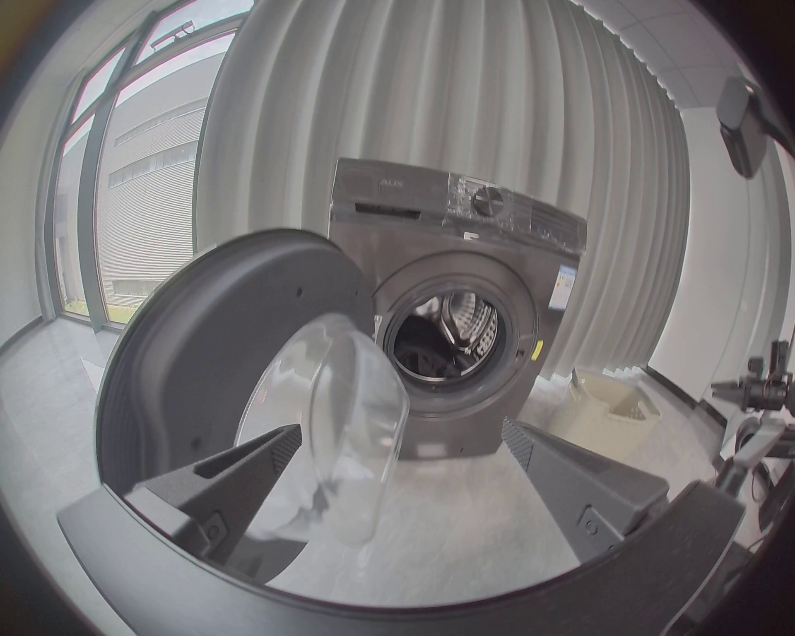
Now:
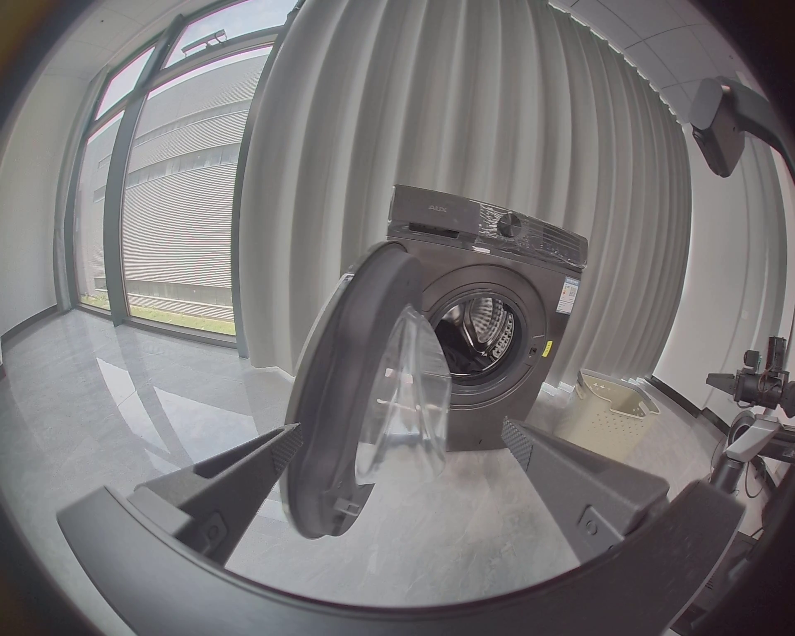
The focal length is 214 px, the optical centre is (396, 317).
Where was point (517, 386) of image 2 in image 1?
[501, 392]
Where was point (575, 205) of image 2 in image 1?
[569, 185]
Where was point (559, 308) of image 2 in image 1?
[552, 303]
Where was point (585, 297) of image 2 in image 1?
[580, 286]
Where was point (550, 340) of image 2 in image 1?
[541, 340]
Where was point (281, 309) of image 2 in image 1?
hidden
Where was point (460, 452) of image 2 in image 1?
[440, 460]
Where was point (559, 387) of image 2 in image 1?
[552, 380]
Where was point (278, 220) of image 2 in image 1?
[236, 212]
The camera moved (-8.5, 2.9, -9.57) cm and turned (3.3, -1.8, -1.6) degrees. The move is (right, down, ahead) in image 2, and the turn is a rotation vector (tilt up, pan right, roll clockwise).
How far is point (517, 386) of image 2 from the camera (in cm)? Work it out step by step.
In image 1: (501, 392)
Lens distortion: too large to triangulate
Depth by eye ≈ 63.2 cm
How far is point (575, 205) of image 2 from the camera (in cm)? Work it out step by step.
In image 1: (569, 185)
Lens distortion: too large to triangulate
Depth by eye ≈ 85.3 cm
